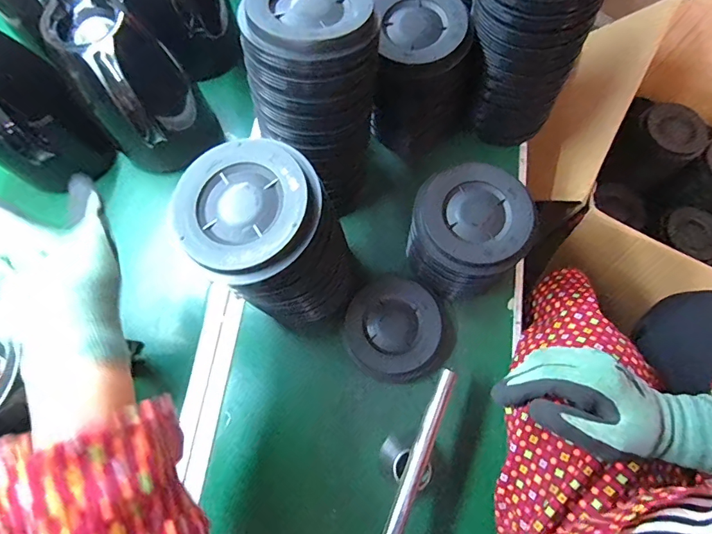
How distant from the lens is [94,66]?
40.6 centimetres

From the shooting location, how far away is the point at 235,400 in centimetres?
51.0

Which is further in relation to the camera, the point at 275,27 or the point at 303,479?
the point at 303,479

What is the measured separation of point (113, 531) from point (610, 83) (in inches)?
34.45

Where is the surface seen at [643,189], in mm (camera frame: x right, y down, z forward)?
(577, -157, 855)

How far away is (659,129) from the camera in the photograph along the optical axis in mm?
773

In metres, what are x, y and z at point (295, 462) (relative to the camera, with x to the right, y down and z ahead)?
(-0.068, 0.218, 0.499)

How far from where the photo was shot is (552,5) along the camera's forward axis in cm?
38.0

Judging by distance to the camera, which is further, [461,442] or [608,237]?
[608,237]

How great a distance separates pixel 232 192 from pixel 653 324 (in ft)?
1.628

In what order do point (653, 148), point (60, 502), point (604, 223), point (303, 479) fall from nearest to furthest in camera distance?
point (60, 502), point (303, 479), point (604, 223), point (653, 148)

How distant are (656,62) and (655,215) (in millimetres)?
302

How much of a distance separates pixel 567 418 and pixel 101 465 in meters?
0.323

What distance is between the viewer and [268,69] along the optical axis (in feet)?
1.220

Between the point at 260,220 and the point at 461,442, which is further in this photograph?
the point at 461,442

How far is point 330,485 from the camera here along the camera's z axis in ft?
1.610

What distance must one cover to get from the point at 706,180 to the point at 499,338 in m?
0.601

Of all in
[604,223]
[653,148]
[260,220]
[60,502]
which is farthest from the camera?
[653,148]

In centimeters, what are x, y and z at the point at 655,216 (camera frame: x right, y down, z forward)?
(62.3, -10.6, 88.9)

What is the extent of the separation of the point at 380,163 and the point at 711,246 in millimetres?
711

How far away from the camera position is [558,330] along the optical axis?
1.520 ft

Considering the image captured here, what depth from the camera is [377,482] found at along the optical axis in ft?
1.589

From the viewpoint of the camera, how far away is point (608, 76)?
725 mm
